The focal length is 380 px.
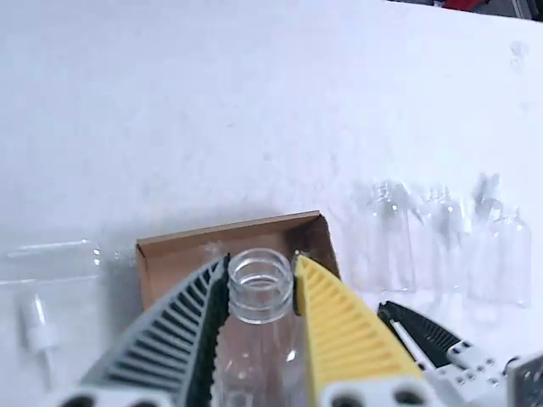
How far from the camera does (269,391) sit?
33.5 cm

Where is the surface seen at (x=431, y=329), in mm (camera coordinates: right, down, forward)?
(127, 100, 306)

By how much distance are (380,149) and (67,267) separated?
34.7 cm

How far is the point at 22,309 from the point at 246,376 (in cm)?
19.1

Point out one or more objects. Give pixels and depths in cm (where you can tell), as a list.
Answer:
- open cardboard box (182, 250): 35.5 cm
- clear bottle (259, 293)

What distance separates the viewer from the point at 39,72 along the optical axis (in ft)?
1.221

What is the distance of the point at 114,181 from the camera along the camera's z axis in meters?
0.358

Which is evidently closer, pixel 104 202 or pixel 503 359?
pixel 104 202

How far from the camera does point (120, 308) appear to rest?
327 millimetres

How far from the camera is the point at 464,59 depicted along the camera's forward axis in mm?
542

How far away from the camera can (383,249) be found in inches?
16.18

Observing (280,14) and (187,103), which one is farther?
(280,14)

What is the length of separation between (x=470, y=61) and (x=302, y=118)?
287 millimetres

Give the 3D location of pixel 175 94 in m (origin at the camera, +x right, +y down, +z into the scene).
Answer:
(-0.102, -0.115, 0.403)

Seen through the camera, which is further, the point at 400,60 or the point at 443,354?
the point at 400,60

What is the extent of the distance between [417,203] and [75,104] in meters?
0.375

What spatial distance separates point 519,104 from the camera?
0.541 m

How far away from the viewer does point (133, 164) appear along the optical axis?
1.209ft
